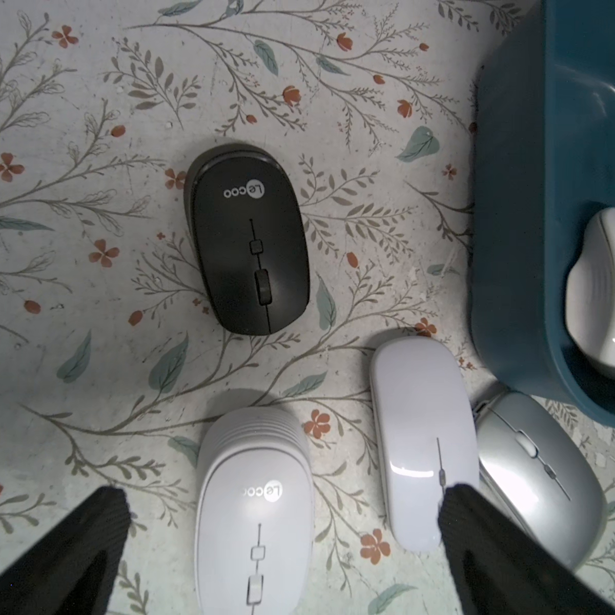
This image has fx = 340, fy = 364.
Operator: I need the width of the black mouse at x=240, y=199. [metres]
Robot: 0.055 metres.
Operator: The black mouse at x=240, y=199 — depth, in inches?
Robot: 6.7 inches.
